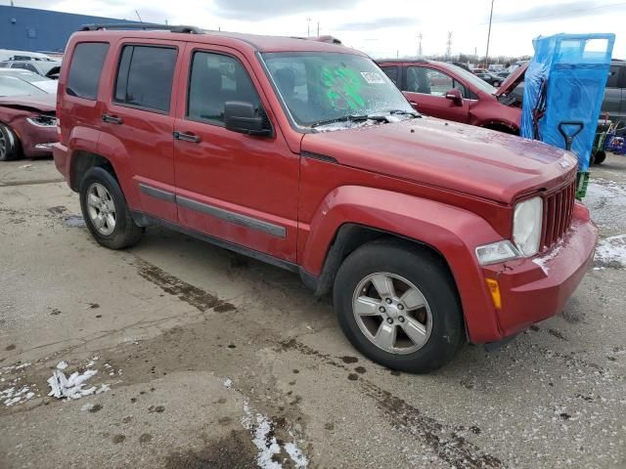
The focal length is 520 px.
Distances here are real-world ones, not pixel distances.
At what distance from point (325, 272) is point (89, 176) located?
111 inches

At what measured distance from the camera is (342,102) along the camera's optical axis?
12.3 feet

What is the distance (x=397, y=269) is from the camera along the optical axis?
2.90 m

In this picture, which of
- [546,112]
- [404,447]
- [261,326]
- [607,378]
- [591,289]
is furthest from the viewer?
[546,112]

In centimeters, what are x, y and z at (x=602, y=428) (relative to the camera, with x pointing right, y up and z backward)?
(148, -99, -266)

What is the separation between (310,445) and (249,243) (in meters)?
1.62

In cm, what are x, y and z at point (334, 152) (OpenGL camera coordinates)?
(13, 49, -313)

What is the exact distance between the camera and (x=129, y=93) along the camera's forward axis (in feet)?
14.4

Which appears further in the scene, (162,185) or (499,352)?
(162,185)

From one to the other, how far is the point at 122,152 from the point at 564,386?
3.76m

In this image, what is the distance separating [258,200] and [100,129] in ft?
6.41

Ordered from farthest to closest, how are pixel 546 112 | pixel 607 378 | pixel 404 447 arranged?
pixel 546 112 → pixel 607 378 → pixel 404 447

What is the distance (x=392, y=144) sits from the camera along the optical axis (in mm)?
3143

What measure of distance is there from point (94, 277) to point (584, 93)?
585 centimetres

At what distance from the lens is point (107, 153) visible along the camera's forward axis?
180 inches

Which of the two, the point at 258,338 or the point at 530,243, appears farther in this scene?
the point at 258,338

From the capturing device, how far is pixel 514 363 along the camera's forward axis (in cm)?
326

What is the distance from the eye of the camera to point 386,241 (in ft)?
9.98

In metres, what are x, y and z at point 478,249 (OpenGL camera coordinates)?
(0.84, -0.08, -2.62)

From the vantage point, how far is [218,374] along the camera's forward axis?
307cm

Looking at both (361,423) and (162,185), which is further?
(162,185)

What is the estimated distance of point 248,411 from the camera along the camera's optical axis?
2754 millimetres

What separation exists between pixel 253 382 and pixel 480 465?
128cm
